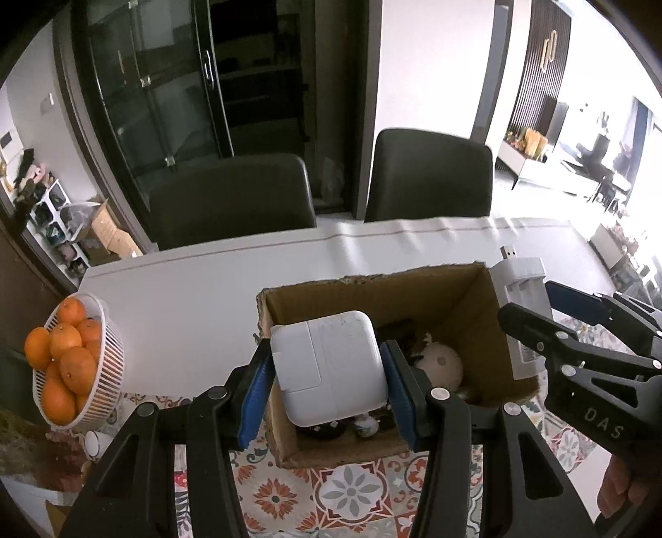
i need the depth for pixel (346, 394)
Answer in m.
Approx. 0.093 meters.

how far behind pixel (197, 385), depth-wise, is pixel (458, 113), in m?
Approx. 0.710 meters.

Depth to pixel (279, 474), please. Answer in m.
Approx. 0.242 meters.

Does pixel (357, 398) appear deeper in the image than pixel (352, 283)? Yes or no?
No.

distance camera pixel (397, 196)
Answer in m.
Approx. 0.633 meters.

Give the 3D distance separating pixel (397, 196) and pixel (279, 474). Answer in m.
Approx. 0.653 meters.

